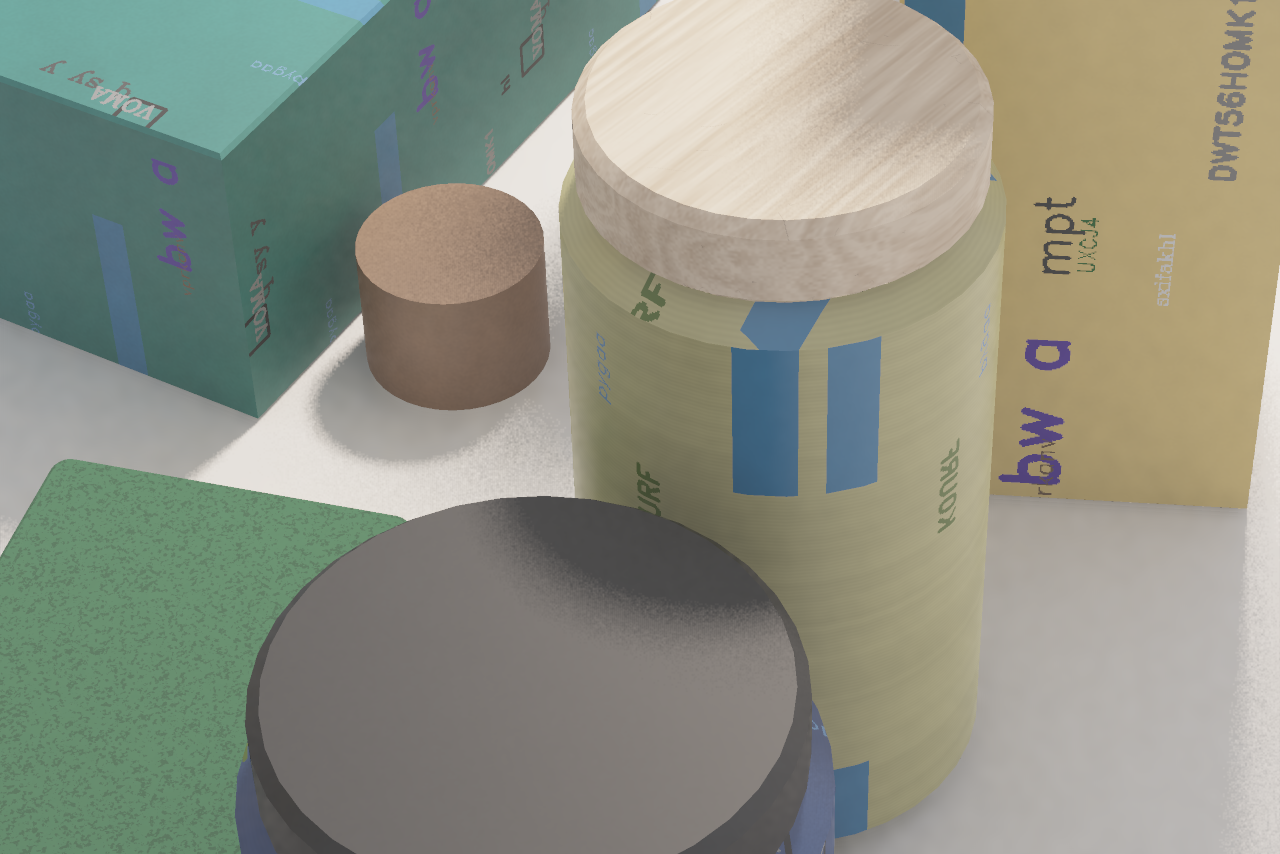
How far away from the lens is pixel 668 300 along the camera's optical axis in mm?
476

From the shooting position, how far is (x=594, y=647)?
45.6cm

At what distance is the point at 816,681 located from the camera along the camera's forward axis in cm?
51.8

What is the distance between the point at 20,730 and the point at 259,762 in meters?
0.111

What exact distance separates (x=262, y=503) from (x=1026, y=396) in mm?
136

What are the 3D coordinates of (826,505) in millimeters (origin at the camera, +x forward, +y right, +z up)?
(492, 28, -12)

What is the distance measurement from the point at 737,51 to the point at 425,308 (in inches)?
5.53

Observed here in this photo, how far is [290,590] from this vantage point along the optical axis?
1.851 feet

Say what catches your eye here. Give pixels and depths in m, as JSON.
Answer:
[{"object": "jar", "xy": [802, 340], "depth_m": 0.471}]

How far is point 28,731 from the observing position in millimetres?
542

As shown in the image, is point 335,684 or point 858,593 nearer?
point 335,684

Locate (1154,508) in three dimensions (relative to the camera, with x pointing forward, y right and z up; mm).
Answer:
(608, 94, -15)

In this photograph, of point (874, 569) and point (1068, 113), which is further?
point (1068, 113)

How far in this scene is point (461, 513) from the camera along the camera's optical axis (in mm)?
476

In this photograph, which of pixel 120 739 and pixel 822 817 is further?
pixel 120 739

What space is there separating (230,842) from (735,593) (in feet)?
0.352

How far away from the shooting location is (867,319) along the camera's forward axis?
0.473 meters

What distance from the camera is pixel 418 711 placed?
1.470 ft
